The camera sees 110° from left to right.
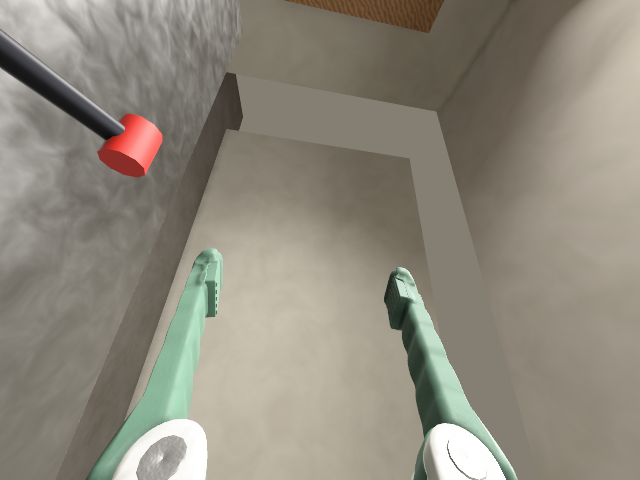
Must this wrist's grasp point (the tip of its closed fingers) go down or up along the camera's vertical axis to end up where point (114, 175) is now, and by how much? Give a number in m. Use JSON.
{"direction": "up", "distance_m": 0.160}

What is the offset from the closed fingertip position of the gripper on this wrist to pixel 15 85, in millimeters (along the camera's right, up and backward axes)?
(-382, 227, -114)

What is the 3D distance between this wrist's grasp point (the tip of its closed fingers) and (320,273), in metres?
2.534

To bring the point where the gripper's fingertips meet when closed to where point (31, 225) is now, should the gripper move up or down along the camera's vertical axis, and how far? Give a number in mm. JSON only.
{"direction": "up", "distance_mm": 49}

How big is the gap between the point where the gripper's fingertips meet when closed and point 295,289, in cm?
245.4

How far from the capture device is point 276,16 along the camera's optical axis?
2.250m

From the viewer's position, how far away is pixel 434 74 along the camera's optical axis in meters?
2.639

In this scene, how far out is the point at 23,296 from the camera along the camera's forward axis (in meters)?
0.323

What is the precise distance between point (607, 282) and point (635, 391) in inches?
20.94

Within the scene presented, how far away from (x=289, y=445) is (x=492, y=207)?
2.782 meters

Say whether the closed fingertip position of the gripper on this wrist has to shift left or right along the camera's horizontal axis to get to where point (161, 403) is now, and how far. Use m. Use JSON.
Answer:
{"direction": "left", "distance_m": 0.036}

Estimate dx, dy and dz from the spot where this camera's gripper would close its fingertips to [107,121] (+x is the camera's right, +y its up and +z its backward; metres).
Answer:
(-0.163, 0.125, -0.008)

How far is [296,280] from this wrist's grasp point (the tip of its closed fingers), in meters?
2.480

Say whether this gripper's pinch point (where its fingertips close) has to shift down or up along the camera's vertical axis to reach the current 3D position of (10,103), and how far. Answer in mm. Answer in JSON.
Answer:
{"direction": "up", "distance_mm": 202}

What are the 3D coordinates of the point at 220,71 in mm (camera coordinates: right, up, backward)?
(-407, 689, -918)

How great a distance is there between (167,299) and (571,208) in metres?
3.411

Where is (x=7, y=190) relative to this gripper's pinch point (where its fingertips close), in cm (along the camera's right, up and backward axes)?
(-39.8, 9.3, -11.8)

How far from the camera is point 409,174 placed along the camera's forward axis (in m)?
3.631

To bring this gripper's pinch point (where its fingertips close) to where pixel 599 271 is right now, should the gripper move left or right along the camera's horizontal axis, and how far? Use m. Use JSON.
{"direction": "right", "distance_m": 1.610}

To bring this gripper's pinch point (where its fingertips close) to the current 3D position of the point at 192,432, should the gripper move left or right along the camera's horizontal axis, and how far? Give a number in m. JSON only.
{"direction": "left", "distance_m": 0.023}
